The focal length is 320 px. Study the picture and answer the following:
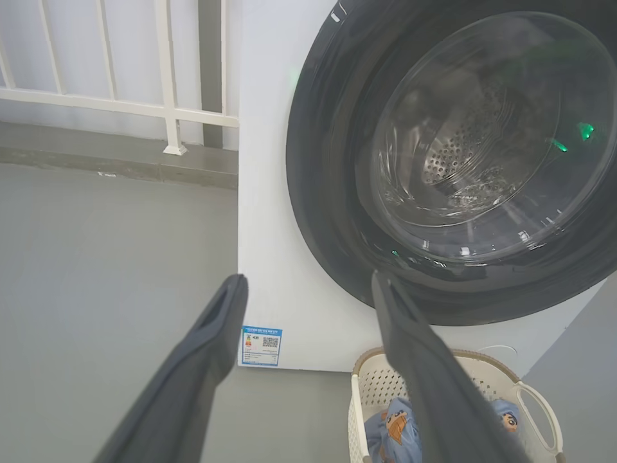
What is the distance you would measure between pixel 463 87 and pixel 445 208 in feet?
0.545

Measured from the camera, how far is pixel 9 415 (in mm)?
452

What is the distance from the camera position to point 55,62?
2.837 feet

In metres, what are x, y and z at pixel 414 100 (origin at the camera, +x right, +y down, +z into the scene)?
(0.123, -0.151, 0.360)

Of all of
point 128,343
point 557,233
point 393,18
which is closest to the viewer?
point 393,18

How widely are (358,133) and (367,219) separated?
0.112m

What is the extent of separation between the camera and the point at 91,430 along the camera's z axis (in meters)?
0.456

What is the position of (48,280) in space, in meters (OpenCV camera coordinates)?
(-0.546, 0.104, 0.673)

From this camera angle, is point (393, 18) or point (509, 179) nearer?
point (393, 18)

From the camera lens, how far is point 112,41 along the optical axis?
33.59 inches

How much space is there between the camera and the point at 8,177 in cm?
91.3

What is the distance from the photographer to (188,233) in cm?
83.0

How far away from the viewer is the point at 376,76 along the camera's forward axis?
30.7 cm

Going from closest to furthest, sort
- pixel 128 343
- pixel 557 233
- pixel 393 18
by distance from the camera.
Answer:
pixel 393 18, pixel 557 233, pixel 128 343

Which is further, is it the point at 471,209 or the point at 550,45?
the point at 471,209

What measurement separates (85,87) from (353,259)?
0.990 meters

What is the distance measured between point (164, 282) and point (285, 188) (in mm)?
471

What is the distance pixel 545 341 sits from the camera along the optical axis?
559 millimetres

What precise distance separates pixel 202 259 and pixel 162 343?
0.741 ft

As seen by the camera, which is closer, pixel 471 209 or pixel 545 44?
pixel 545 44

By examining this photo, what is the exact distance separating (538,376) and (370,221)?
23.02 inches

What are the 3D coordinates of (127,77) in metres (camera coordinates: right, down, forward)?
(-0.520, -0.442, 0.906)

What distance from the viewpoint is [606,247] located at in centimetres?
39.2
